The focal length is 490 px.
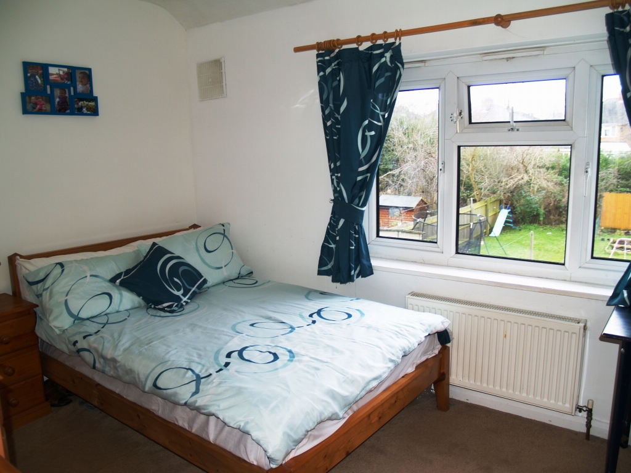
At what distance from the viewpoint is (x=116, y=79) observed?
130 inches

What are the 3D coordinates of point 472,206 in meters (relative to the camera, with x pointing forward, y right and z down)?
(2.84, 0.92, -0.17)

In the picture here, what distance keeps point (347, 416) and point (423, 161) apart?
5.39ft

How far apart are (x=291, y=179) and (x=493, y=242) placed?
1.37 metres

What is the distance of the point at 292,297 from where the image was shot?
2910 millimetres

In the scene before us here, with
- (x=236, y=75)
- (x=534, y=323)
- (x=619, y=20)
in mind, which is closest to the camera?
(x=619, y=20)

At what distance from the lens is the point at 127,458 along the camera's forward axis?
2.36 meters

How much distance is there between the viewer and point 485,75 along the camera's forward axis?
2.64 metres

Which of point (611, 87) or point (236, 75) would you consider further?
point (236, 75)

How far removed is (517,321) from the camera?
252cm

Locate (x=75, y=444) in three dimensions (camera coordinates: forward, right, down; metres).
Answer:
(2.47, -1.22, 1.05)

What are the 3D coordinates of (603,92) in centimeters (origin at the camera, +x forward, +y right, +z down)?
(238, 140, -70)

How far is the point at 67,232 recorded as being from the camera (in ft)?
10.3

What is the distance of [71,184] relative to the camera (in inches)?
123

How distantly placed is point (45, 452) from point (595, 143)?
3112mm

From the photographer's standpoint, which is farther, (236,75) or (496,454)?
(236,75)

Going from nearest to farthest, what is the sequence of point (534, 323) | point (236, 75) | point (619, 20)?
point (619, 20) → point (534, 323) → point (236, 75)

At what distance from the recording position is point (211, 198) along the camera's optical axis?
382cm

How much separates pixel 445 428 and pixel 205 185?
2445mm

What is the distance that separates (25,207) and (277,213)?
156cm

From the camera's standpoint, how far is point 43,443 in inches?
97.7

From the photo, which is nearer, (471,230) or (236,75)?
(471,230)

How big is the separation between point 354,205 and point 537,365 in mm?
1304
